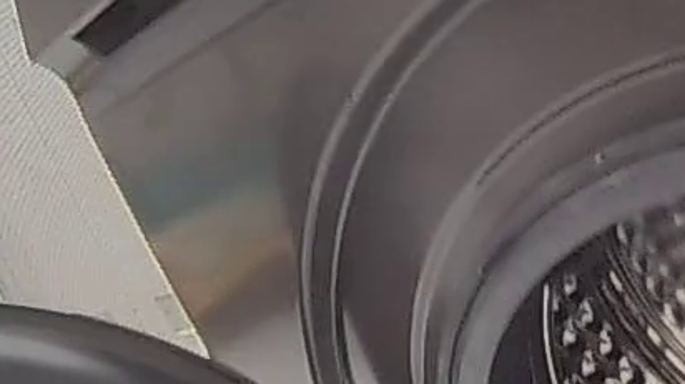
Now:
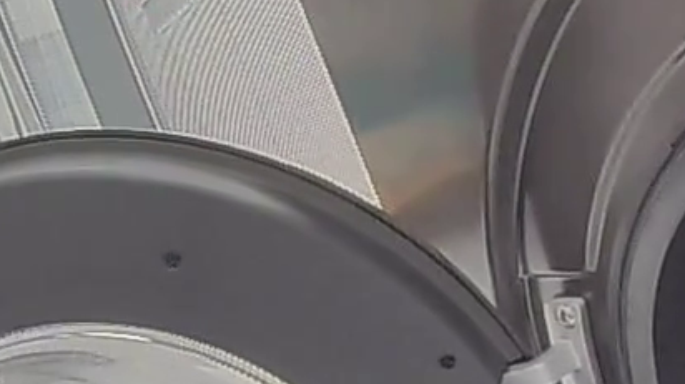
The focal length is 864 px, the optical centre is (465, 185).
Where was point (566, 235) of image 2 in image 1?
[390, 355]
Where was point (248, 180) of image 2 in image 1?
[58, 339]
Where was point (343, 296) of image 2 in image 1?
out of view
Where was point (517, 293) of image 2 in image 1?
out of view
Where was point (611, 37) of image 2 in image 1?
[412, 165]
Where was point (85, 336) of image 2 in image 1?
out of view
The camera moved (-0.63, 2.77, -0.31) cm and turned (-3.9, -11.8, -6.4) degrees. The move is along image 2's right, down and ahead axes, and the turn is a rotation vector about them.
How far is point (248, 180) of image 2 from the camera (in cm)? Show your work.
Match in image 1: (58, 339)
Lens distortion: too large to triangulate
Depth by eye ≈ 37.3 cm
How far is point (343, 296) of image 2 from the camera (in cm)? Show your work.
Match in image 1: out of view, so can't triangulate
Depth by eye ≈ 37.3 cm
